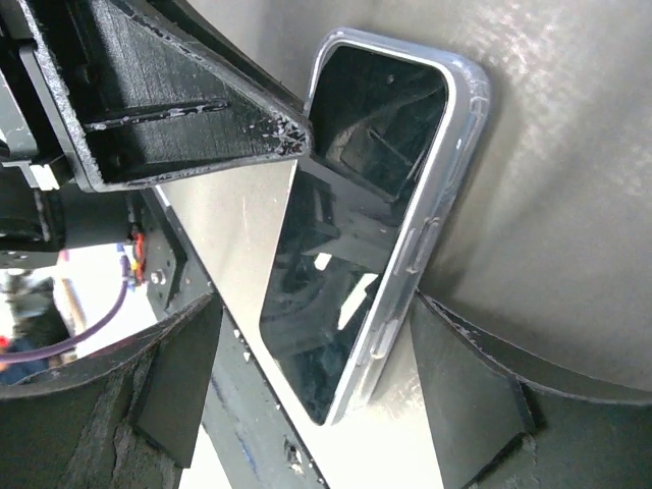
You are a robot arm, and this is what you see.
> Compute the norm of the vector from the spot at pixel (613, 178) to the spot at pixel (524, 36). (Unit: meters)
0.05
> Tell me how far it is between the spot at pixel (507, 319) and the spot at pixel (179, 357). (Unit: meters)
0.10
> Note to self: check how much farther the spot at pixel (388, 370) is from the camera than the spot at pixel (524, 36). (Unit: meters)
0.06
> what depth is the spot at pixel (179, 357) at
(Unit: meters)
0.11
> So how far is the spot at pixel (388, 370) from the spot at pixel (98, 95)? (Unit: meters)
0.15
> Guess how far the spot at pixel (507, 319) is from the lens. (Unit: meters)
0.13
> Seen from the camera, which is farther off, the spot at pixel (613, 178) or the spot at pixel (89, 77)?
spot at pixel (89, 77)
